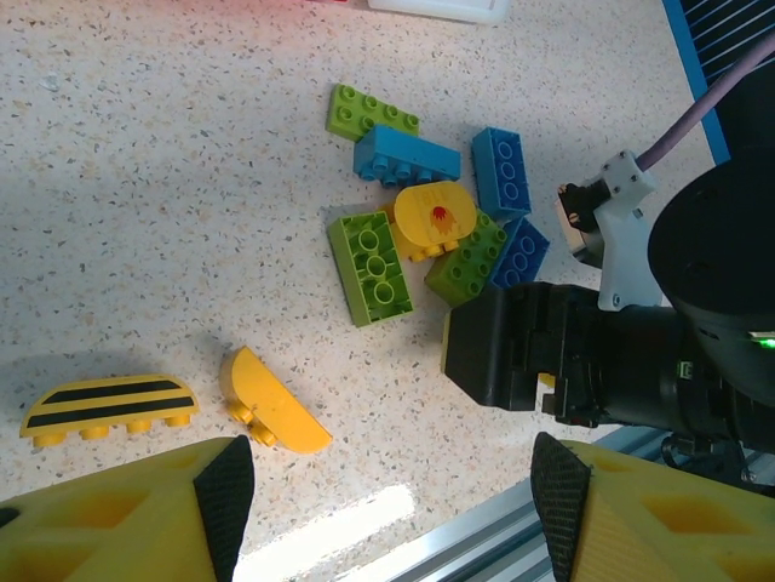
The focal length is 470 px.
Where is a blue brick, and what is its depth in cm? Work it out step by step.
Pixel: (407, 155)
Edge pixels: (355, 147), (460, 176)
Size in pixels = sqrt((460 - 355)**2 + (176 - 147)**2) = 109 px
Actual size ~ 7.0 cm
Distance from the camera = focal length * actual size / size in pixels = 470 * 7.0 / 109 = 30.2 cm
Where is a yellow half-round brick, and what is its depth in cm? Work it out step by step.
Pixel: (276, 406)
Edge pixels: (224, 364), (309, 454)
Size in pixels = sqrt((309 - 224)**2 + (454 - 364)**2) = 124 px
Actual size ~ 5.9 cm
Distance from the camera = focal length * actual size / size in pixels = 470 * 5.9 / 124 = 22.4 cm
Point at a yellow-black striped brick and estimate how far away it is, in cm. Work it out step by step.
Pixel: (109, 406)
Edge pixels: (103, 378), (110, 427)
Size in pixels = sqrt((110 - 103)**2 + (427 - 378)**2) = 49 px
Actual size ~ 2.0 cm
Distance from the camera = focal length * actual size / size in pixels = 470 * 2.0 / 49 = 19.2 cm
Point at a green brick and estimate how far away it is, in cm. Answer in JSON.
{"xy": [372, 264], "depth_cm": 28.2}
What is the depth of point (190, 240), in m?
0.25
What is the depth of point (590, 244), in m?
0.24
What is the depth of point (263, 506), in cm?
23.9
